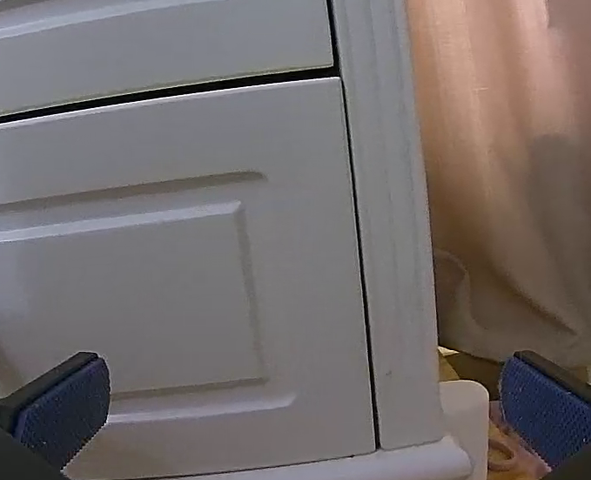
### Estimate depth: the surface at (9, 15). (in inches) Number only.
10.3

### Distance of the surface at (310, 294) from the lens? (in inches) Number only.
11.7

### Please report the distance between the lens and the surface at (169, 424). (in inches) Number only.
12.1

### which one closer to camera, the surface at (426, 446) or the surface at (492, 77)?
surface at (426, 446)

